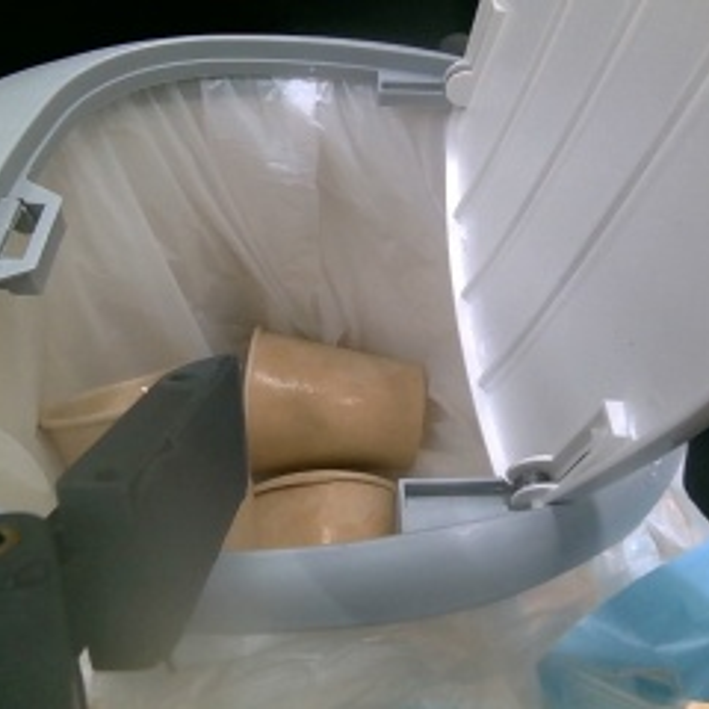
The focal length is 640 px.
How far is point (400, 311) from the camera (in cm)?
29.0
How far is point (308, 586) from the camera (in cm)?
11.3
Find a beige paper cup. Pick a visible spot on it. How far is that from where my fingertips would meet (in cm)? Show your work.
Where the fingertips would meet: pixel (459, 403), depth ≈ 11.2 cm
Beige paper cup: pixel (335, 397), depth ≈ 27.7 cm
Ahead = object depth - fingertip depth = 27.7 - 11.2 = 16.5 cm
Right of the fingertips ≈ -4.0 cm
Down from the fingertips ≈ 0.9 cm
Straight-line distance = √(ahead² + right² + down²) = √(16.5² + (-4.0)² + 0.9²) = 17.0 cm
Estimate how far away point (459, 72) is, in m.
0.201
